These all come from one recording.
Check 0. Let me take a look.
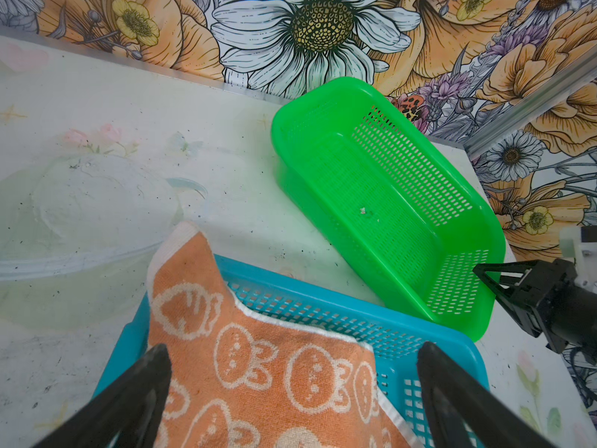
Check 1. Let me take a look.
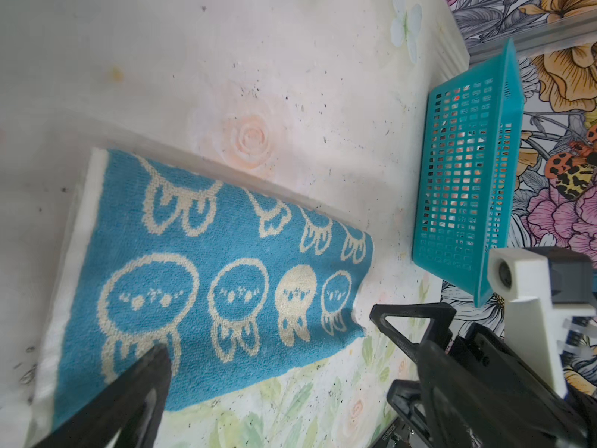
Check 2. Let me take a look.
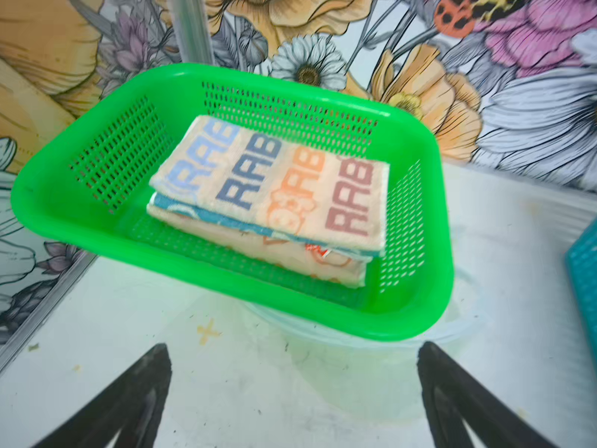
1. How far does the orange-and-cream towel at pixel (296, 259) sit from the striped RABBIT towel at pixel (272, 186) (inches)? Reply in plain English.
I get 3.3 inches.
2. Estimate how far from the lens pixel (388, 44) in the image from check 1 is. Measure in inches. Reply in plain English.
I'd estimate 12.3 inches.
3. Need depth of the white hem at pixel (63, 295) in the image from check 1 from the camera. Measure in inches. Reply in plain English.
That's 4.3 inches.
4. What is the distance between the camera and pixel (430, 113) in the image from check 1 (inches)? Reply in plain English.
Looks like 16.2 inches.
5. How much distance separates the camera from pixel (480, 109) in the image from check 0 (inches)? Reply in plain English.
I'd say 24.7 inches.
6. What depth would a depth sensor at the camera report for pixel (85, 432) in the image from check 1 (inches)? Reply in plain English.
Its depth is about 2.4 inches.
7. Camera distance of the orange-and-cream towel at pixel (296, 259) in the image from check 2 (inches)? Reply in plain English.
10.6 inches, roughly.
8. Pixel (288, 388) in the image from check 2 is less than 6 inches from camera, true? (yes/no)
No
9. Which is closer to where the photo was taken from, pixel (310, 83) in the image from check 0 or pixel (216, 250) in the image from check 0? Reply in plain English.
I'd say pixel (216, 250) in the image from check 0.
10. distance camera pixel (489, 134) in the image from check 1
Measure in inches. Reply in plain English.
13.3 inches.
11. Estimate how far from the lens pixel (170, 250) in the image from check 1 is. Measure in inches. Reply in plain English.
Depth: 5.6 inches.
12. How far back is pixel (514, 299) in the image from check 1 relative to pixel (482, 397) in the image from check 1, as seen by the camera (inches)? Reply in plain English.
4.2 inches farther.
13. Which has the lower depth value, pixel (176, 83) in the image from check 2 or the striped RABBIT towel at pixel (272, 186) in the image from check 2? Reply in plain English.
The striped RABBIT towel at pixel (272, 186) in the image from check 2, by the look of it.
